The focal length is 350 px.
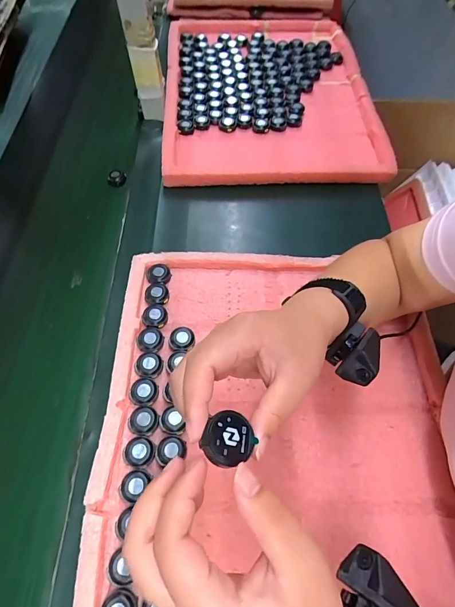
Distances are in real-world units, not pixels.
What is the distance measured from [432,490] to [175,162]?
555 mm

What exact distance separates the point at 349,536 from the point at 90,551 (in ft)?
0.772

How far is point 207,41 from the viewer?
78.7 centimetres

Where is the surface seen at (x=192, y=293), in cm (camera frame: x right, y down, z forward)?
(-4.5, -1.3, 45.8)

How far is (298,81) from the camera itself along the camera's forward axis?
70.2cm

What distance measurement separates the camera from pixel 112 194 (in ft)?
1.933

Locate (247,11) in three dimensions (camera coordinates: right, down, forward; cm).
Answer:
(5.0, -71.5, 85.9)

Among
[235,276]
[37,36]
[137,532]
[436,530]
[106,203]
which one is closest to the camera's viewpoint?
[137,532]

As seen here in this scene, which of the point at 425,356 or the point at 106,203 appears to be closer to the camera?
the point at 425,356

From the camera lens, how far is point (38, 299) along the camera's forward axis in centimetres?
48.0

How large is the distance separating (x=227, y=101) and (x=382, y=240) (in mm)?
440

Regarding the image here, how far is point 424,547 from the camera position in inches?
12.85

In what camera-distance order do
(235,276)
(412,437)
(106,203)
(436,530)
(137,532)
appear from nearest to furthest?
1. (137,532)
2. (436,530)
3. (412,437)
4. (235,276)
5. (106,203)

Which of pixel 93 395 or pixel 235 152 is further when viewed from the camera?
pixel 235 152

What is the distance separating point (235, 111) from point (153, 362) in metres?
0.495

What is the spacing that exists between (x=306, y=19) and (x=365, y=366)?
2.977 ft

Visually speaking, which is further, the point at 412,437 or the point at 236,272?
the point at 236,272

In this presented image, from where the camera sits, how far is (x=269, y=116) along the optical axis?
0.646 meters

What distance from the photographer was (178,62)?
2.398 ft

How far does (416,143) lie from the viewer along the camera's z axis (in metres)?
0.948

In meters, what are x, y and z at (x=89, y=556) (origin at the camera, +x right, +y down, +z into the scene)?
(-0.119, 0.219, 0.303)

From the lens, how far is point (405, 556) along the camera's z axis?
324 millimetres

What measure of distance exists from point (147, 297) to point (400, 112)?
32.61 inches
